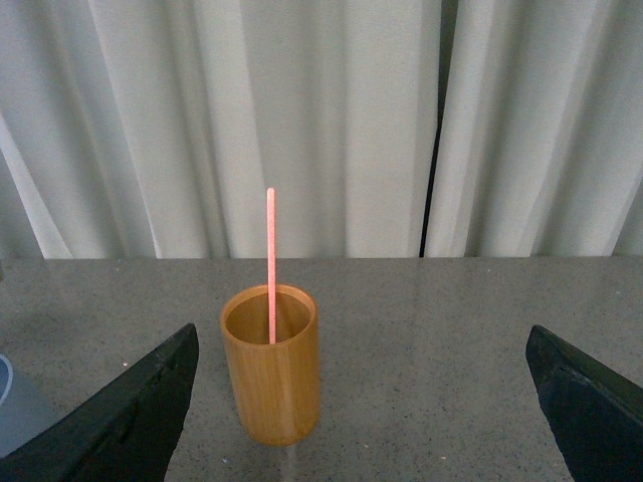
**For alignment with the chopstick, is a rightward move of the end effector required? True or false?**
false

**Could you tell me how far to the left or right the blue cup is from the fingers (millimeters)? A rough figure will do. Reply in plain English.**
Roughly 231 millimetres left.

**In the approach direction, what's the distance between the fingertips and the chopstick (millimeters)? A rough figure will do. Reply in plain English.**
Roughly 227 millimetres ahead of the tips.

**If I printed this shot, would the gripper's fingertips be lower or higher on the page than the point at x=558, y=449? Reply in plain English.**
The gripper's fingertips are higher in the shot.

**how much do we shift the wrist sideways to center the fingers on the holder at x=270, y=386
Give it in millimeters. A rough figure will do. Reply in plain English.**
50 millimetres left, more or less.

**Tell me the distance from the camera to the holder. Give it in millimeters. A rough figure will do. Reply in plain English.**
Roughly 321 millimetres.

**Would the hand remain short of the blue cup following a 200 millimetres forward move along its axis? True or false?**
false

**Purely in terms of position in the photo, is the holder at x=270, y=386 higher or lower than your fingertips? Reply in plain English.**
In the photo, the holder at x=270, y=386 appears lower than the fingertips.

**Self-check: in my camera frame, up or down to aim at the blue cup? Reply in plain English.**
Down, as the camera sees it.

